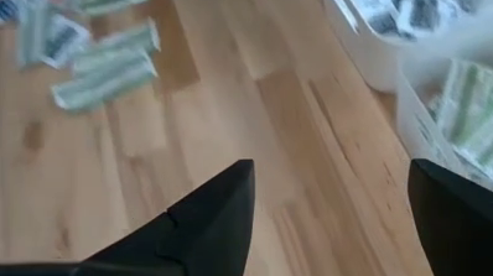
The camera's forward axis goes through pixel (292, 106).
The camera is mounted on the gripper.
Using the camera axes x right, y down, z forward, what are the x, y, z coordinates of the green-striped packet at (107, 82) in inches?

(-7.1, -0.8, 14.6)

